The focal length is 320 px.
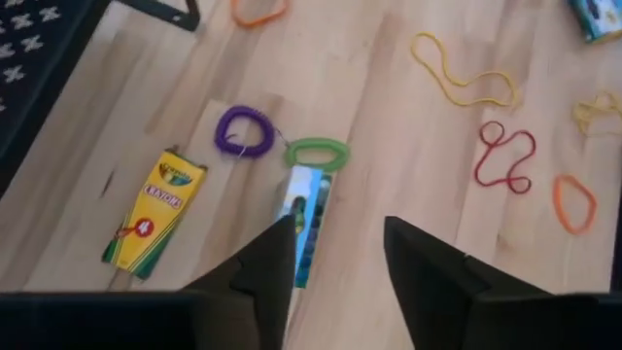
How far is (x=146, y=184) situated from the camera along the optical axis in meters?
0.255

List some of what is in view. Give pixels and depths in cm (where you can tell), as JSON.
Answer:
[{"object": "purple coil", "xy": [243, 131], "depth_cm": 28.9}, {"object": "crayon box", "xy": [303, 222]}]

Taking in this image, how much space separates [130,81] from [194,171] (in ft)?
0.338

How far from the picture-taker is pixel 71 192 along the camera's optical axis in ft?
0.837

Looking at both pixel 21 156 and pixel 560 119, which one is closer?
pixel 21 156

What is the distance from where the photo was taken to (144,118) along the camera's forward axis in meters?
0.275

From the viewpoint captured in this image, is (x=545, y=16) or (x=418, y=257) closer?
(x=418, y=257)

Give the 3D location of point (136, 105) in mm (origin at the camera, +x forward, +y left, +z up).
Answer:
(275, 156, 64)

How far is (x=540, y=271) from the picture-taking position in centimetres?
33.1

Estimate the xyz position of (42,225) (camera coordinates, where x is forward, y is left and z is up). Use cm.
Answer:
(24.7, 21.6, -3.7)

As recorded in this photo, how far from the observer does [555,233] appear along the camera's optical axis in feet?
1.118

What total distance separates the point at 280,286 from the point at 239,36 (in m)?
0.284

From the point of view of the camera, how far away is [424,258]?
0.074 meters

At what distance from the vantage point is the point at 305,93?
0.308m

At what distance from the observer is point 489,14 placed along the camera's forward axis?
0.367 metres

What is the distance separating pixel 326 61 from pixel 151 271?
251 millimetres

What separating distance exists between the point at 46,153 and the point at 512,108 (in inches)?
18.11

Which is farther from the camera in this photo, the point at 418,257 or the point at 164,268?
the point at 164,268
